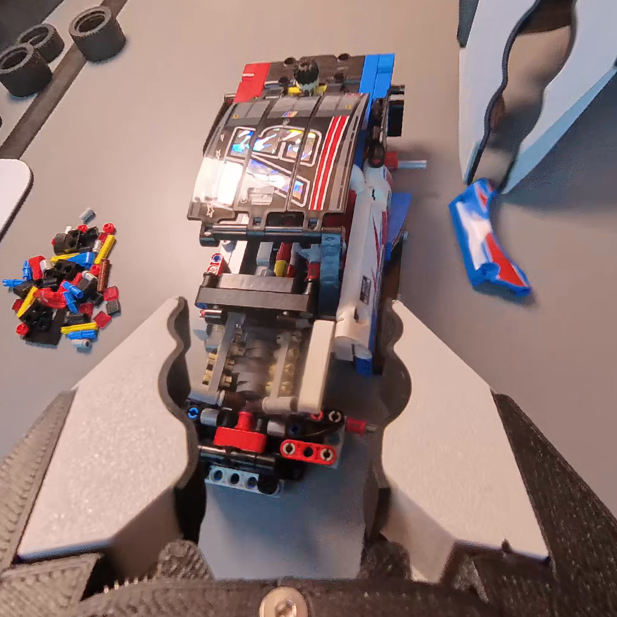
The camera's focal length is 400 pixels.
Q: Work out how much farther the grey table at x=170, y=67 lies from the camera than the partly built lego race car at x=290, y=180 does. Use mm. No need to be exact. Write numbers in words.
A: One hundred seventy-eight millimetres.
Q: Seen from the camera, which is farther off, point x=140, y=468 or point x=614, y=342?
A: Point x=614, y=342.
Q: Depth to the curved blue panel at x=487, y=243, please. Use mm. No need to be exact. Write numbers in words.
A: Two hundred sixteen millimetres.
